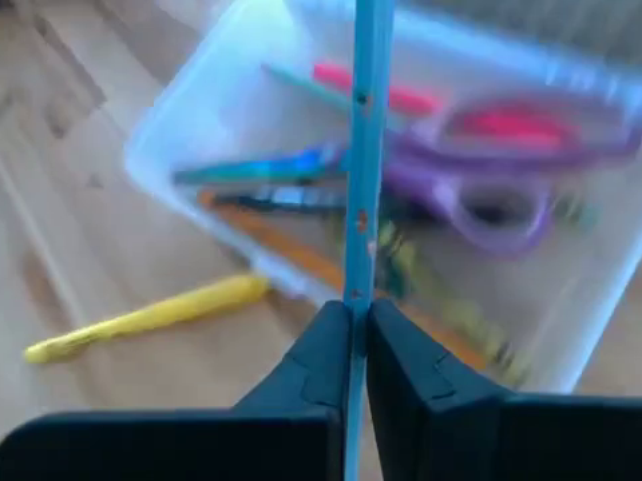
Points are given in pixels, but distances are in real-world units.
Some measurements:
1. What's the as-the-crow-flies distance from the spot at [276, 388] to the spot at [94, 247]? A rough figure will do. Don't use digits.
nine inches
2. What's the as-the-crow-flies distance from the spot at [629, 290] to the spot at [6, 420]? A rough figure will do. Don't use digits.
twelve inches
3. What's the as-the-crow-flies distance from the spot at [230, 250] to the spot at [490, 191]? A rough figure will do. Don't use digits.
five inches
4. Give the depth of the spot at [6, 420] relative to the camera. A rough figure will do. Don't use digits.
eight inches
